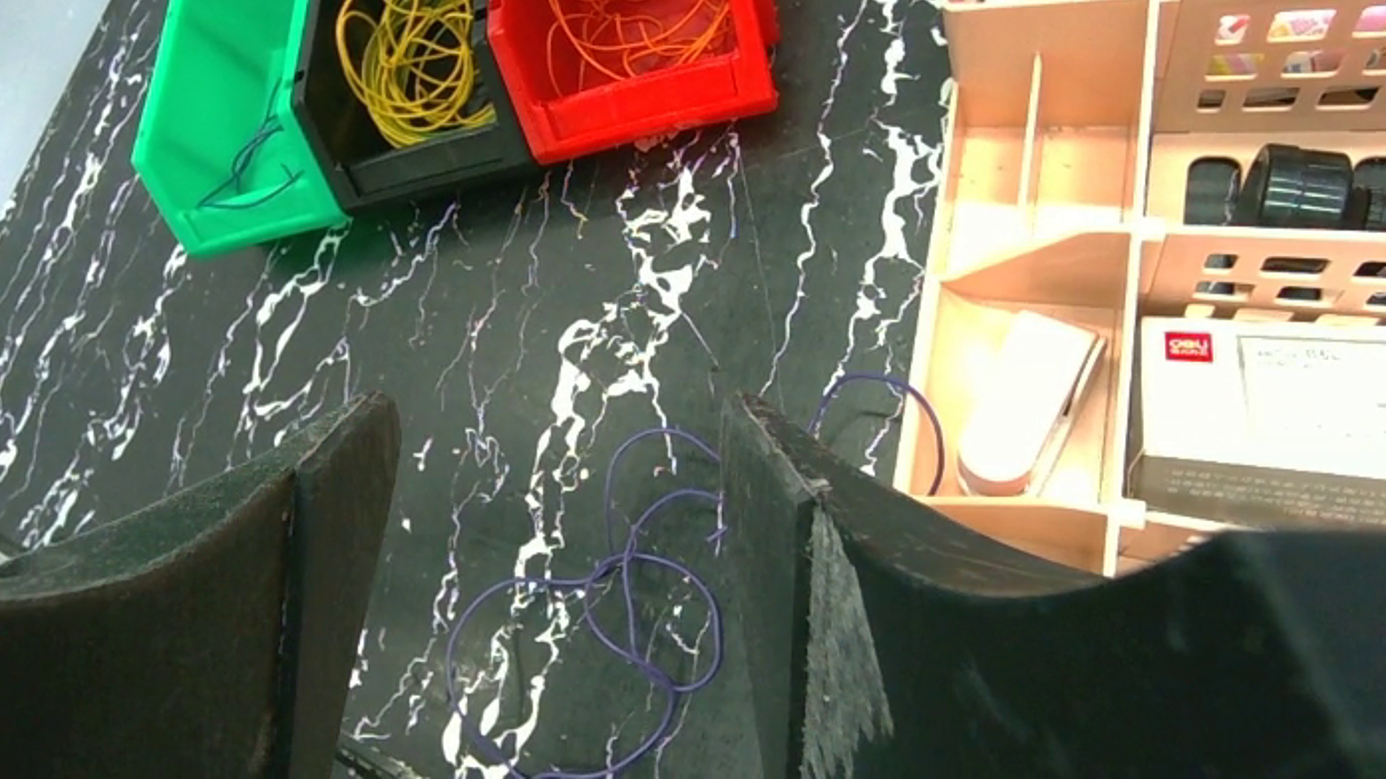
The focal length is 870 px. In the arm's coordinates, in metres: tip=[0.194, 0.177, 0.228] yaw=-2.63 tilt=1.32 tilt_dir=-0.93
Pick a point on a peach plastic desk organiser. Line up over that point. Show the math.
Peach plastic desk organiser: pixel (1090, 108)
Where the gripper would land: (834, 561)
Offset right in the picture ≈ 0.120 m
Offset up in the picture ≈ 0.152 m
Picture right, in the arm's axes = (cos(yaw), sin(yaw)) = (cos(-2.63), sin(-2.63)) = (-0.872, -0.490)
Picture up, in the arm's axes = (-sin(yaw), cos(yaw)) = (0.490, -0.872)
Move = offset right × picture right + offset up × picture up = 0.120 × (-0.872, -0.490) + 0.152 × (0.490, -0.872) = (-0.030, -0.191) m
Goal = tip + move = (0.194, 0.177) + (-0.030, -0.191) = (0.164, -0.014) m
Distance to move = √((-0.030)² + (-0.191)²) = 0.193 m
Lined up before the move (within 0.02 m)? 0.193 ≥ 0.02, so no
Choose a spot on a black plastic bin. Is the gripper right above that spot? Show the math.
Black plastic bin: pixel (376, 173)
Where the gripper would land: (834, 561)
Offset right in the picture ≈ -0.205 m
Offset up in the picture ≈ 0.207 m
Picture right, in the arm's axes = (cos(yaw), sin(yaw)) = (cos(-2.63), sin(-2.63)) = (-0.872, -0.490)
Picture up, in the arm's axes = (-sin(yaw), cos(yaw)) = (0.490, -0.872)
Move = offset right × picture right + offset up × picture up = -0.205 × (-0.872, -0.490) + 0.207 × (0.490, -0.872) = (0.280, -0.080) m
Goal = tip + move = (0.194, 0.177) + (0.280, -0.080) = (0.474, 0.097) m
Distance to move = √(0.280² + (-0.080)²) = 0.291 m
Lined up (within 0.02 m)? 0.291 ≥ 0.02, so no
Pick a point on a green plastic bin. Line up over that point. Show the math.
Green plastic bin: pixel (235, 197)
Where the gripper would land: (834, 561)
Offset right in the picture ≈ -0.311 m
Offset up in the picture ≈ 0.222 m
Picture right, in the arm's axes = (cos(yaw), sin(yaw)) = (cos(-2.63), sin(-2.63)) = (-0.872, -0.490)
Picture up, in the arm's axes = (-sin(yaw), cos(yaw)) = (0.490, -0.872)
Move = offset right × picture right + offset up × picture up = -0.311 × (-0.872, -0.490) + 0.222 × (0.490, -0.872) = (0.380, -0.041) m
Goal = tip + move = (0.194, 0.177) + (0.380, -0.041) = (0.574, 0.136) m
Distance to move = √(0.380² + (-0.041)²) = 0.382 m
Lined up before the move (within 0.02 m)? 0.382 ≥ 0.02, so no
